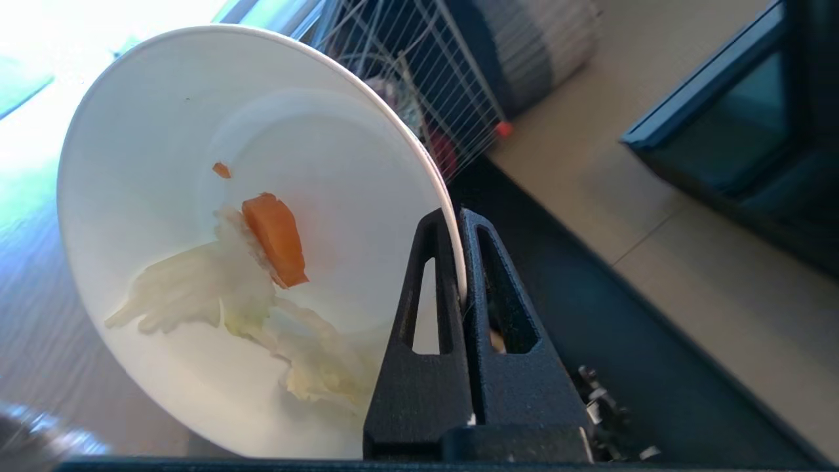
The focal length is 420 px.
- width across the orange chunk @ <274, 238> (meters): 0.014
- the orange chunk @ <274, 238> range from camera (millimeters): 154
